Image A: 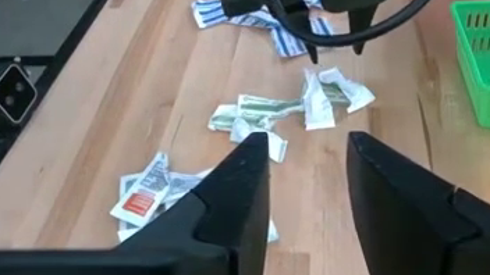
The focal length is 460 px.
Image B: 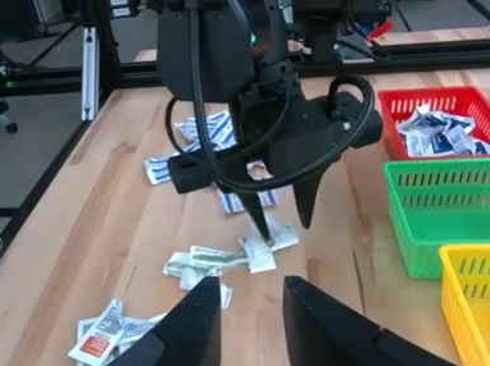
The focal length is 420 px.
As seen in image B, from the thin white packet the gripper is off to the right.
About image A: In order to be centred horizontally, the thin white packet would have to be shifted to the left.
